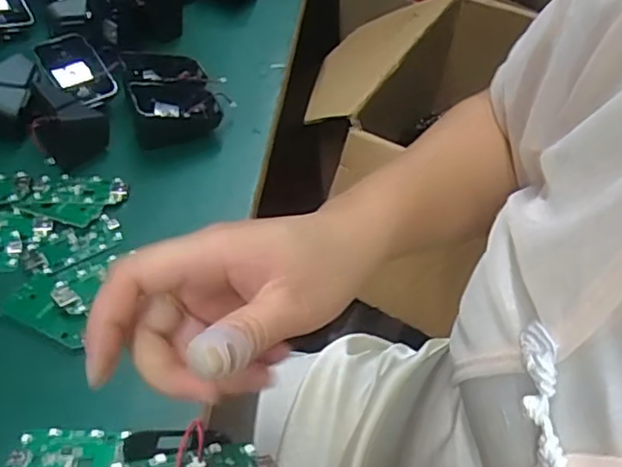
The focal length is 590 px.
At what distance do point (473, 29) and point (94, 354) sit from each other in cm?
84.3

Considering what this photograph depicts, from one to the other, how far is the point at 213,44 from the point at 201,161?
0.17 m

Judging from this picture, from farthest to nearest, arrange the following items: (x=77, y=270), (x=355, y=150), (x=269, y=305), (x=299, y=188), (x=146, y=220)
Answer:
(x=299, y=188) > (x=355, y=150) > (x=146, y=220) > (x=77, y=270) > (x=269, y=305)

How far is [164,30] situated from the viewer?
22.97 inches

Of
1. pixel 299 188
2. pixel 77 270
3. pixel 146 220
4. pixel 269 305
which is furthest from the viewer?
pixel 299 188

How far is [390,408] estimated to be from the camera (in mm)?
448

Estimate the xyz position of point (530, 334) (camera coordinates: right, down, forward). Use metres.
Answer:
(0.085, 0.039, 0.229)

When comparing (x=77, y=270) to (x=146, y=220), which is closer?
(x=77, y=270)

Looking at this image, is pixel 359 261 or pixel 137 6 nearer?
pixel 359 261

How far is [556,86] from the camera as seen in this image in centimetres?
27.1

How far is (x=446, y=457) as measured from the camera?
12.22 inches

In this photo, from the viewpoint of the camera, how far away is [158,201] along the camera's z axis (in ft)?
1.43

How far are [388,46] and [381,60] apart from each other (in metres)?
0.05

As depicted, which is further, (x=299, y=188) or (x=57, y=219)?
(x=299, y=188)

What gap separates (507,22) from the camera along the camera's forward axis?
36.84 inches

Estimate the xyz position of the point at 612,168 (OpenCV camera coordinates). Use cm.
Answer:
(11.0, -2.4, 21.5)

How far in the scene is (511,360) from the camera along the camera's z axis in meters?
0.24

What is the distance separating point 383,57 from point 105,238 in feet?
1.59

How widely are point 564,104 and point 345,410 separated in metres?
0.30

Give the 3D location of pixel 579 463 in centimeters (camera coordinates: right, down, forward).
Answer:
(9.1, 7.8, 20.1)

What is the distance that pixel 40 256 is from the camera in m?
0.39

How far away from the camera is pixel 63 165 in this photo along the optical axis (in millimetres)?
447

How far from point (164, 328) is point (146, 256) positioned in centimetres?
3.8
